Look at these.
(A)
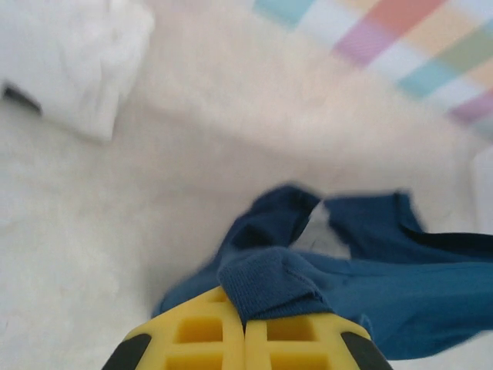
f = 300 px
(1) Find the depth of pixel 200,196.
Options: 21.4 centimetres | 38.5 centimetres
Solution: 38.5 centimetres
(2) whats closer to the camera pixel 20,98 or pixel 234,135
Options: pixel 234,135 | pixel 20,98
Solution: pixel 20,98
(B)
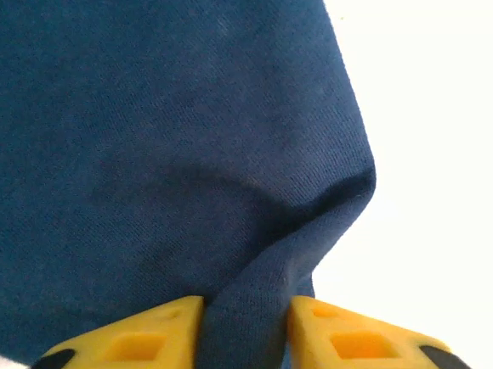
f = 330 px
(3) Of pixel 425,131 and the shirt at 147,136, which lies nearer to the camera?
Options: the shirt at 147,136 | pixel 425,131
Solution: the shirt at 147,136
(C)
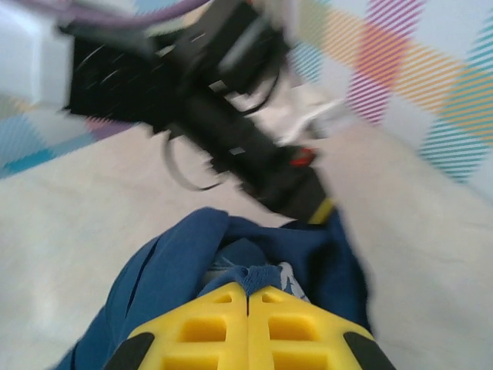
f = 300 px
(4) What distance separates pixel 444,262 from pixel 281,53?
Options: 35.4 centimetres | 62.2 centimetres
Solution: 35.4 centimetres
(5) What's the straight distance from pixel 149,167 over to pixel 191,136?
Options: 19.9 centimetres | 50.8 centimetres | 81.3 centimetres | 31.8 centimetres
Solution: 31.8 centimetres
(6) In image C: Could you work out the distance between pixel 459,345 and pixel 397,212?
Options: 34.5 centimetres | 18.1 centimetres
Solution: 18.1 centimetres
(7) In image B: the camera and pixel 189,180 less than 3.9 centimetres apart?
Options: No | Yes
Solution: No
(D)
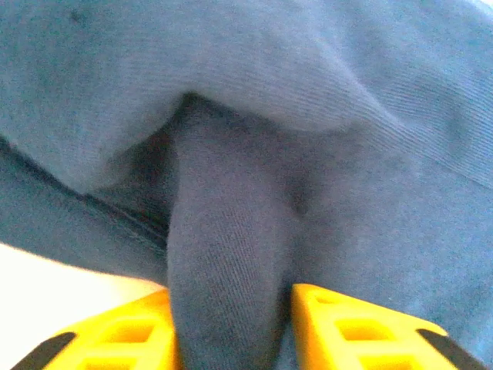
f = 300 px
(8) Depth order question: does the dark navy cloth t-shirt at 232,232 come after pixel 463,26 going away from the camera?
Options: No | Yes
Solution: No
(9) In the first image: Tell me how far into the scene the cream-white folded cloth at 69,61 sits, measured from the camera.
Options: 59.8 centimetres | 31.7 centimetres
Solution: 31.7 centimetres
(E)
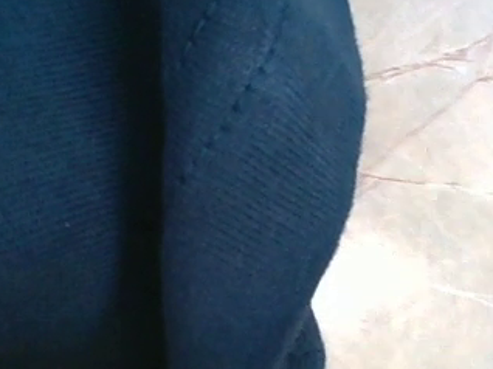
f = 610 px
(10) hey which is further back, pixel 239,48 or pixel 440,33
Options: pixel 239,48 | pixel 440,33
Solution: pixel 440,33
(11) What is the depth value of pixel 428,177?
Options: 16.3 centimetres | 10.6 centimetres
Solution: 10.6 centimetres
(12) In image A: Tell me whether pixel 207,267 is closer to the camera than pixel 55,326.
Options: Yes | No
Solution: No
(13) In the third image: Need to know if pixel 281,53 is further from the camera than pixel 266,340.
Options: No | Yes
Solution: Yes
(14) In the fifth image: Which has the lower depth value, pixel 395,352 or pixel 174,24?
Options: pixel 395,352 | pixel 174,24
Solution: pixel 174,24
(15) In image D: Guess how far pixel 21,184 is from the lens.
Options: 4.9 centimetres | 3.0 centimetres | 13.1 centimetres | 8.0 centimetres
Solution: 8.0 centimetres
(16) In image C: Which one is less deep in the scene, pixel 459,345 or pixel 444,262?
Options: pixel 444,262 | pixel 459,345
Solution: pixel 459,345
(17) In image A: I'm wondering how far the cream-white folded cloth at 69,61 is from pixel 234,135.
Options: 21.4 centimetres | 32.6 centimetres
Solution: 21.4 centimetres
